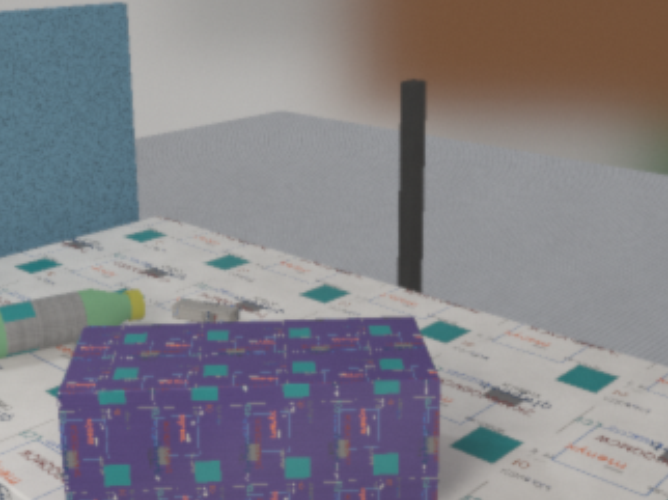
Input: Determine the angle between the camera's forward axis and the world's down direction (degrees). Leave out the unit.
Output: 72
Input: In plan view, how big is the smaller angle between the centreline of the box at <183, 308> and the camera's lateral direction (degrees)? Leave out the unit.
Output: 21
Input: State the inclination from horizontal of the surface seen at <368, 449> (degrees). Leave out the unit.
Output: 90
